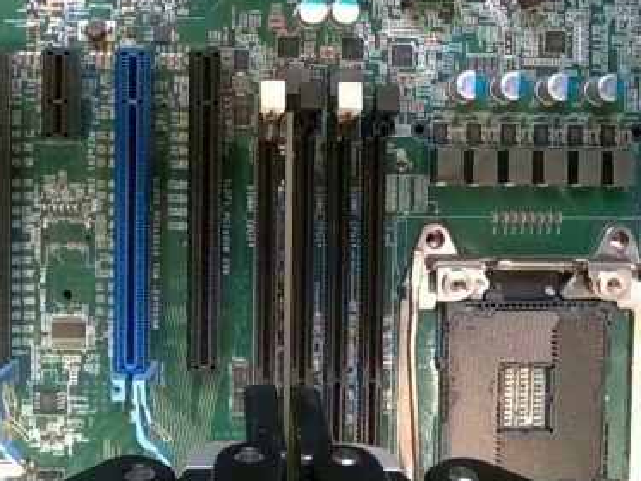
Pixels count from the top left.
How far from the camera would you say the spot at pixel (415, 93) is?
1) 0.201 metres
2) 0.652 metres
3) 0.298 metres
4) 0.441 metres

1

Could you work out the distance between the spot at pixel (43, 328) and the spot at pixel (490, 140)?
1) 0.142 metres
2) 0.298 metres

1

Please report the distance between the lens and the spot at pixel (43, 328).
1) 0.341 metres
2) 0.189 metres

2

Tell me the distance from the camera to the spot at pixel (435, 316).
1) 0.207 metres
2) 0.103 metres

1

The spot at pixel (490, 140) — depth?
1) 0.376 metres
2) 0.206 metres
3) 0.685 metres

2

